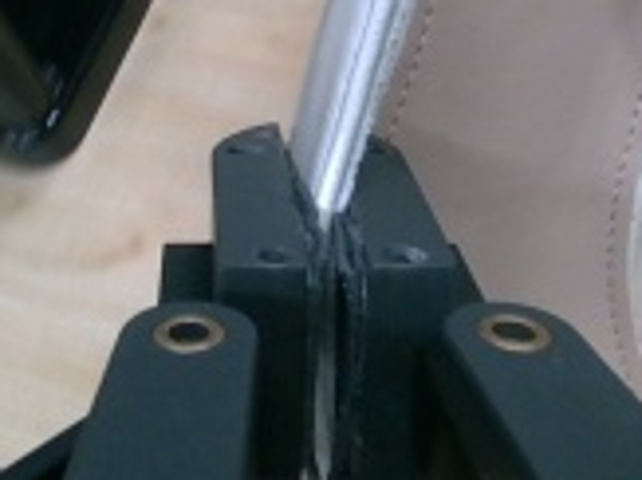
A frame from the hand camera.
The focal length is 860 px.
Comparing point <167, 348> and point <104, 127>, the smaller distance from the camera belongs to point <167, 348>.
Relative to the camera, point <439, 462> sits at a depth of 8 cm.
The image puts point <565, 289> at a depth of 15 cm.
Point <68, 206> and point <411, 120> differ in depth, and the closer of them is point <411, 120>.
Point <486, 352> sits 7 cm from the camera.
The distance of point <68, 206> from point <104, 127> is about 2 cm.
